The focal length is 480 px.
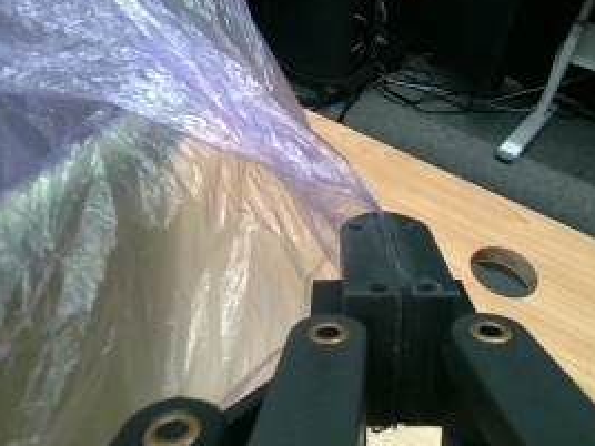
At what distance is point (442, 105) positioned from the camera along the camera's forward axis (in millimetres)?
1821

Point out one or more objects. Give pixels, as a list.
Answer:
- bag [72, 149]

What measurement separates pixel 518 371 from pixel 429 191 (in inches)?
13.97

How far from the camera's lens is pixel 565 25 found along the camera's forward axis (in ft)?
5.21

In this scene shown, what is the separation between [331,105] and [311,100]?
76 millimetres

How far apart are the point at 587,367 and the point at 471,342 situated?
0.908 ft

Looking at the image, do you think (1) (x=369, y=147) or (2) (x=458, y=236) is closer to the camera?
(2) (x=458, y=236)

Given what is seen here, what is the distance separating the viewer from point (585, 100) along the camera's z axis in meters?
1.79

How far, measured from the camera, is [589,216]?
1.38m

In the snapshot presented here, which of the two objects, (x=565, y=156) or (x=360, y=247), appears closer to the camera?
(x=360, y=247)

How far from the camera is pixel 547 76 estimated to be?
5.705 ft

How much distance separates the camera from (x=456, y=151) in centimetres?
159.3

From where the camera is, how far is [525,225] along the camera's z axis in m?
0.38

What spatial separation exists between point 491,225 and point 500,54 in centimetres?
137.0

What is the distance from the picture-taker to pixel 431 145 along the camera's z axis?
1.62 m

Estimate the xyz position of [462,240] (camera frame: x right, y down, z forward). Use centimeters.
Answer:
(12.7, 1.4, 36.1)

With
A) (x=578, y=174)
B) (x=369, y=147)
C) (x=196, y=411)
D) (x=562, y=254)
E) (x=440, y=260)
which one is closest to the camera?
(x=196, y=411)

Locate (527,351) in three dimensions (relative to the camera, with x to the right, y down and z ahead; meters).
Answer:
(0.032, 0.018, 0.064)
